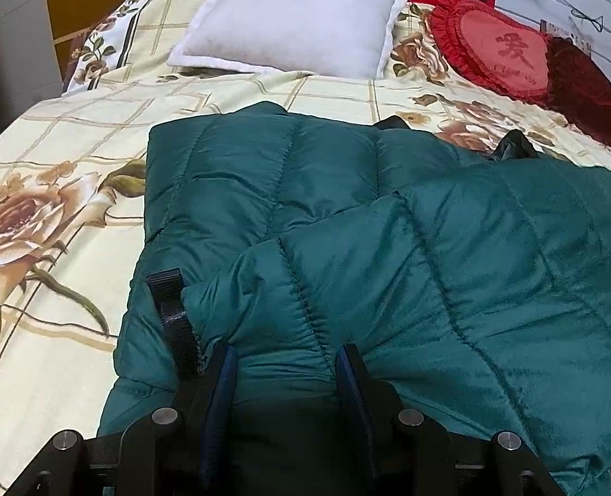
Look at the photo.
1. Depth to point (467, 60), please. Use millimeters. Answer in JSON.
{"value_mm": 751}
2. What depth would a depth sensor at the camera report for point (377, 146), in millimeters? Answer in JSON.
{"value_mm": 182}
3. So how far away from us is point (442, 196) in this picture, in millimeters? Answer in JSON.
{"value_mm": 131}
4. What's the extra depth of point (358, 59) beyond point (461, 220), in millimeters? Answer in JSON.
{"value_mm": 418}
